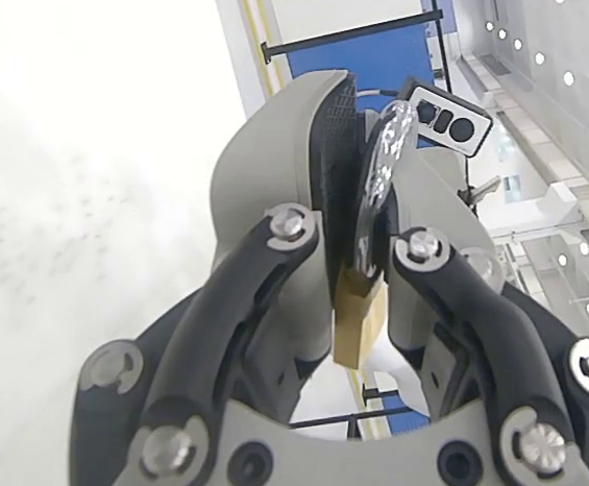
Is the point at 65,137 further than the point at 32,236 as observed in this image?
Yes

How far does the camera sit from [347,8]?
2974 mm

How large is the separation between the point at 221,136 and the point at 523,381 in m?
0.611

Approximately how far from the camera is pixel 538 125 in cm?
904.2

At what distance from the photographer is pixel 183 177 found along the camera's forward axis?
539 mm

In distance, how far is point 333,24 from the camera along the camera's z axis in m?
3.052

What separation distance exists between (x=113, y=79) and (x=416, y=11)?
2.950 m

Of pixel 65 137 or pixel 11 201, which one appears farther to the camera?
pixel 65 137

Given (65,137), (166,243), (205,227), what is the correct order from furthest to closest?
(205,227), (166,243), (65,137)

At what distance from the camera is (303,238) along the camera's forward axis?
10.5cm

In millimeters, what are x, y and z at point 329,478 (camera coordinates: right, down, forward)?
(5, 30, 73)

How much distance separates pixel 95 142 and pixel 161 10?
200mm

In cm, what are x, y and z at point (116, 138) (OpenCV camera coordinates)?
(-14.7, -8.6, 42.2)

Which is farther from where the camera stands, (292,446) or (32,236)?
(32,236)

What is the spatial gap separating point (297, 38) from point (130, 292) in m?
3.048

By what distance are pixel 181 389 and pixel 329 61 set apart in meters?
3.352

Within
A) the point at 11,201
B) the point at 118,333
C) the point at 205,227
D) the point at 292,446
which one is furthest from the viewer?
the point at 205,227

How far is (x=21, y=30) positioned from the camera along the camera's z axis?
325mm

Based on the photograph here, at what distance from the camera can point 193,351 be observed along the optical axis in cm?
8.2

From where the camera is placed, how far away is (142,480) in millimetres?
73

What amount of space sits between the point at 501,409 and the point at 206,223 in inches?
21.04

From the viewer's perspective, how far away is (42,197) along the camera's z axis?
13.46 inches

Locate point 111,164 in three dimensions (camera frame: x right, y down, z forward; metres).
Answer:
(-0.146, -0.063, 0.416)
